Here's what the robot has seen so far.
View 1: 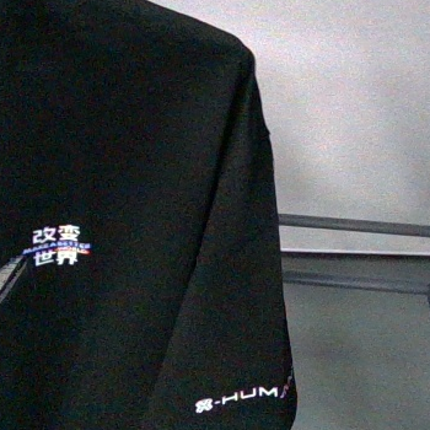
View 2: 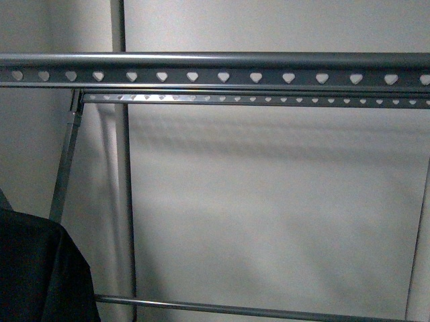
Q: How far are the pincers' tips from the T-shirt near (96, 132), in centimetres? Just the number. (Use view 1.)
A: 21.2
